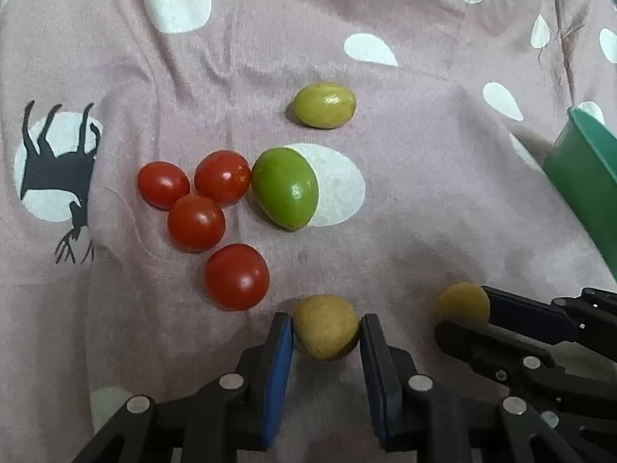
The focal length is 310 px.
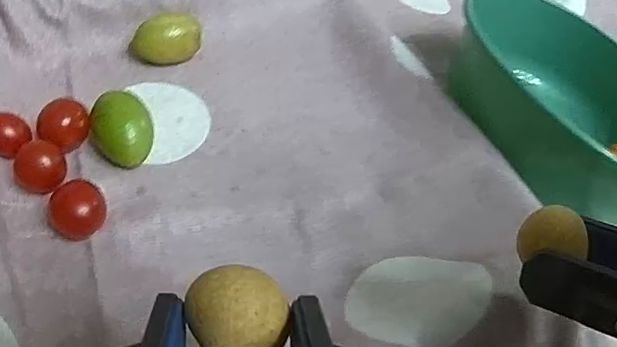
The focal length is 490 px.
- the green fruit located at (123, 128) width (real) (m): 0.035
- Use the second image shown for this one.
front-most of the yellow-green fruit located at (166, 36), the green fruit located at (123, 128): green fruit
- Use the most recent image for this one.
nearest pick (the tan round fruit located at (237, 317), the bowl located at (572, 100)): tan round fruit
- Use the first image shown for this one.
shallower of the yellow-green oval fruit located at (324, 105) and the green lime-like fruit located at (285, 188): green lime-like fruit
